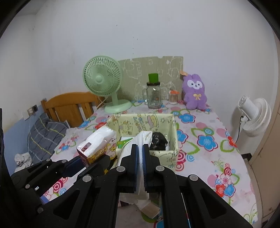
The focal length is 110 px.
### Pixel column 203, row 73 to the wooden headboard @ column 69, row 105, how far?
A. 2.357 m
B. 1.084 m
B

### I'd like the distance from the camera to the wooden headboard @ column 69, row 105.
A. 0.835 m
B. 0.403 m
A

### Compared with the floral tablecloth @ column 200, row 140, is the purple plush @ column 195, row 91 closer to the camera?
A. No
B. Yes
A

